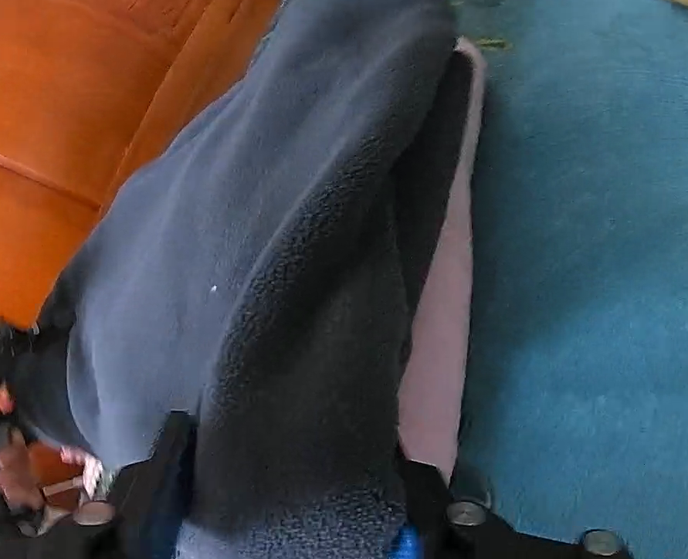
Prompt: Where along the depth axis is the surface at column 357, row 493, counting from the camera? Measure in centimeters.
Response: 8.9

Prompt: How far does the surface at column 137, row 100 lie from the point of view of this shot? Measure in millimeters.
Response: 655

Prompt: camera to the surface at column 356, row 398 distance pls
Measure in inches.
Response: 4.0

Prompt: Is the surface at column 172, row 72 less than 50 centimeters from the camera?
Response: nope

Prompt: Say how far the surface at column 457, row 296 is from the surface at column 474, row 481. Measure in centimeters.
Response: 6.3

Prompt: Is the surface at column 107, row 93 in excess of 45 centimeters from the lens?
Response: yep

